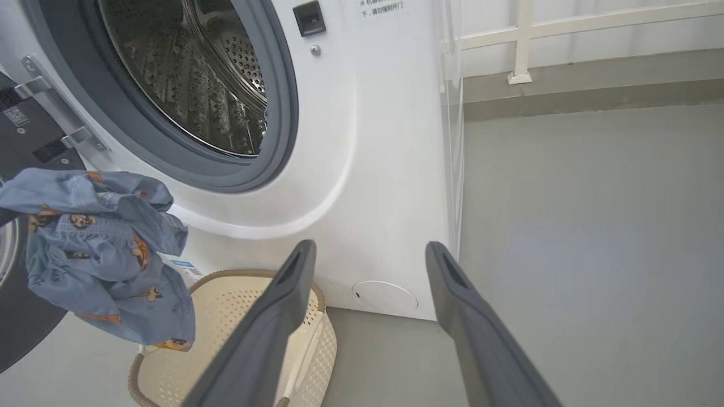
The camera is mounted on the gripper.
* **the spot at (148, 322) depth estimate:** 28.2 centimeters
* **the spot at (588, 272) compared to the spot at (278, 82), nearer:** the spot at (278, 82)
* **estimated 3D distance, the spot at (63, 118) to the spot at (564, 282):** 80.3 centimeters
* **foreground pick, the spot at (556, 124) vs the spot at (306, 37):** the spot at (306, 37)
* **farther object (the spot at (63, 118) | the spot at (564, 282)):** the spot at (564, 282)
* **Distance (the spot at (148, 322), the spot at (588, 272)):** 63.8 centimeters
